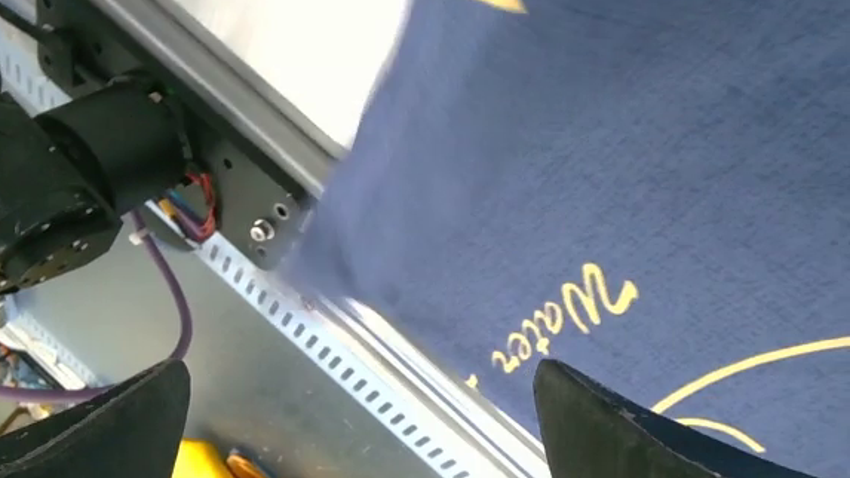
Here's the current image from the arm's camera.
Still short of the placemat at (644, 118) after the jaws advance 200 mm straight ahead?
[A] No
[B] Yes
[A]
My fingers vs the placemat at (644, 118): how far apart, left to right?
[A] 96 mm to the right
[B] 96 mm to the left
[A]
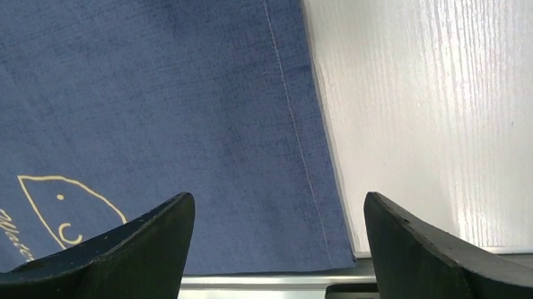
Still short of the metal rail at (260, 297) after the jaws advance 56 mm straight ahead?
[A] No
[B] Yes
[A]
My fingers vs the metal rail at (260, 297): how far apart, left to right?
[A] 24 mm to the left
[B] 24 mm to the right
[A]
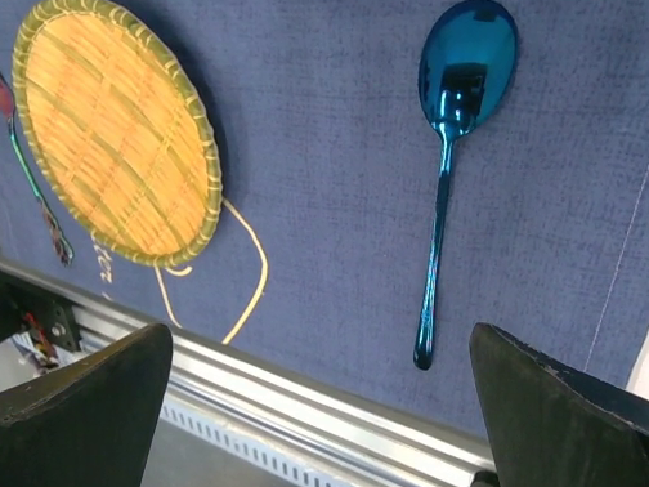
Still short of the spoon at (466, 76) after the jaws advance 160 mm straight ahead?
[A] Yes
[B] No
[B]
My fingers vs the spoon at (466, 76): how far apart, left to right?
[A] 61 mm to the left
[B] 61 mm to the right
[B]
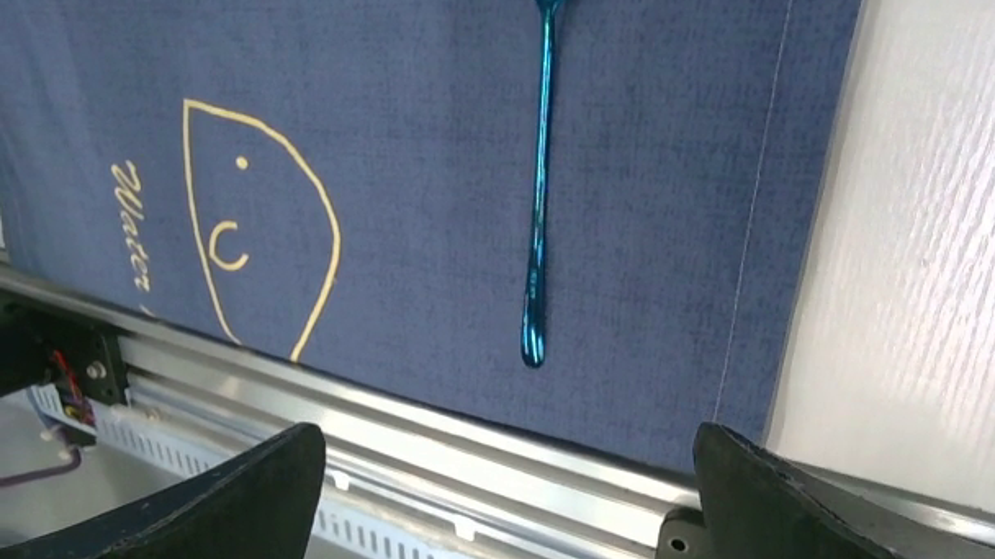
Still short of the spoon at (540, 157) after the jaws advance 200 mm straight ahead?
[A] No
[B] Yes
[A]
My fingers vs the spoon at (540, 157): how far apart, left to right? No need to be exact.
11 mm to the right
